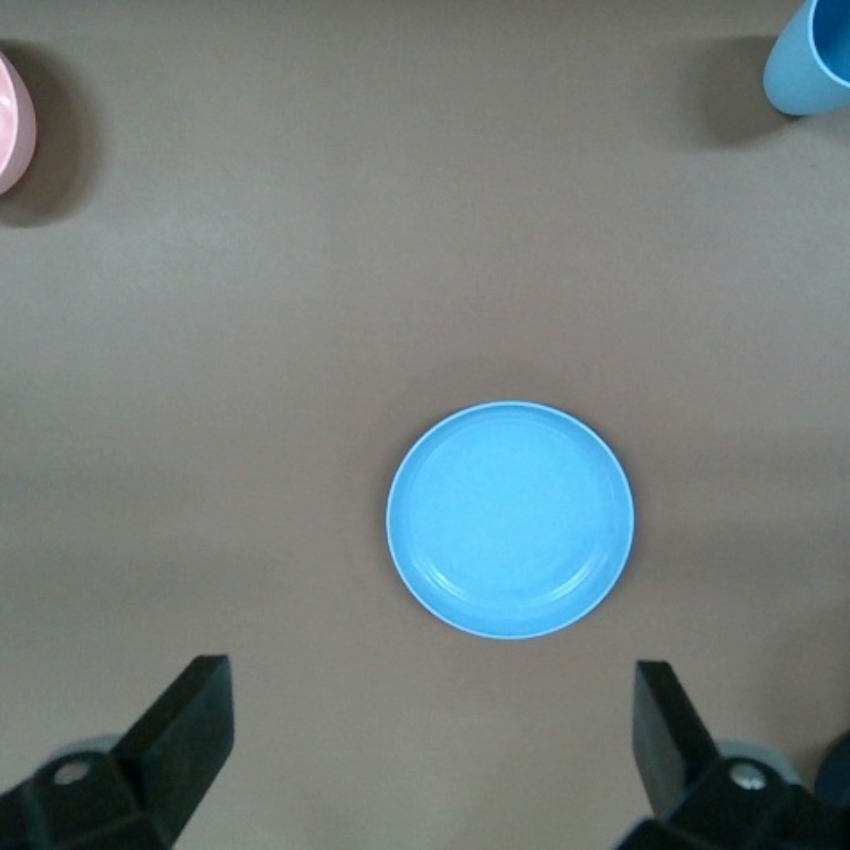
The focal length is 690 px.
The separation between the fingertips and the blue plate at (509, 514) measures 16 inches.
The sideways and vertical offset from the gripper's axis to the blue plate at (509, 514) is 1 inch right and 2 inches down.
